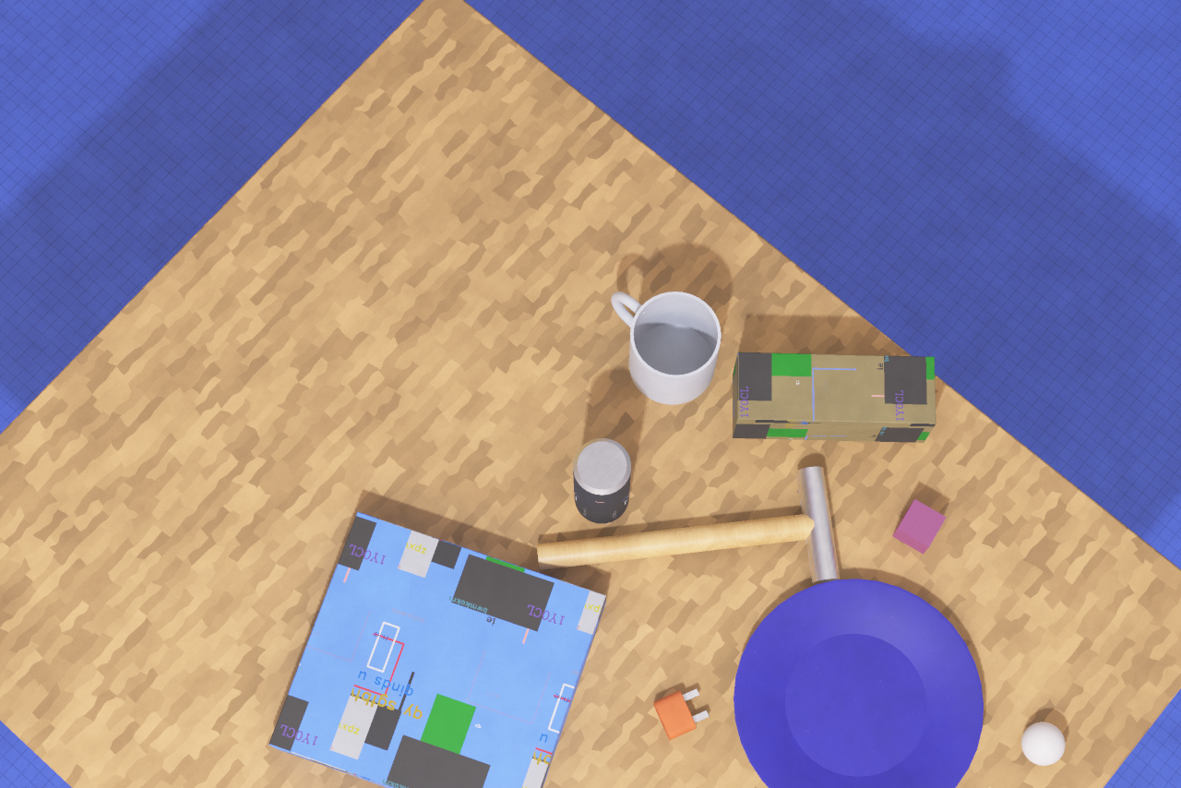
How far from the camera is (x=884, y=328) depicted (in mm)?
2789

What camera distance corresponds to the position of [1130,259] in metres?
2.817

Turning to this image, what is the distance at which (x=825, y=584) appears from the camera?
182.7cm

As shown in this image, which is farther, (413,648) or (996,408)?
(996,408)

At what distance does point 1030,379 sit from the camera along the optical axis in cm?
276.7

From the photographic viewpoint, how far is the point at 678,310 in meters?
1.875

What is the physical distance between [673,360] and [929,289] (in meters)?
0.996

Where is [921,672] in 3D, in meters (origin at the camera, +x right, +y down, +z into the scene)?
(0.313, 0.263, 1.820)

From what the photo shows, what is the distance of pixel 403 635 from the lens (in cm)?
179.3

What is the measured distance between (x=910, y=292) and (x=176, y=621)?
4.407ft

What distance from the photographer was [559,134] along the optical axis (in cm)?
197.7

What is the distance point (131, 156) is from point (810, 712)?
1528 mm

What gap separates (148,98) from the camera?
113.87 inches

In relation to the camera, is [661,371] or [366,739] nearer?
[366,739]

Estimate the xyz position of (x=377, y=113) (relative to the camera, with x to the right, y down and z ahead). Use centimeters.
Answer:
(-21.9, -28.9, 198.4)

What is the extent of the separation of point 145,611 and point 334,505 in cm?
20.6

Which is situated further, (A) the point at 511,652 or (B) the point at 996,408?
(B) the point at 996,408
